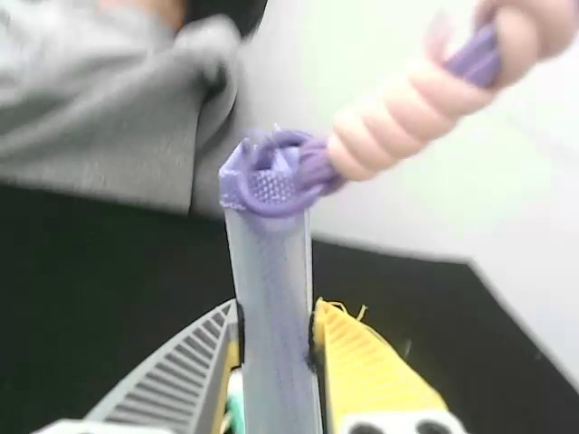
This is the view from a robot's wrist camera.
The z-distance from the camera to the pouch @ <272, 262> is 5 inches.
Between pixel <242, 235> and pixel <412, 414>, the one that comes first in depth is pixel <412, 414>.
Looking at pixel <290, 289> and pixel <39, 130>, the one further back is pixel <39, 130>.
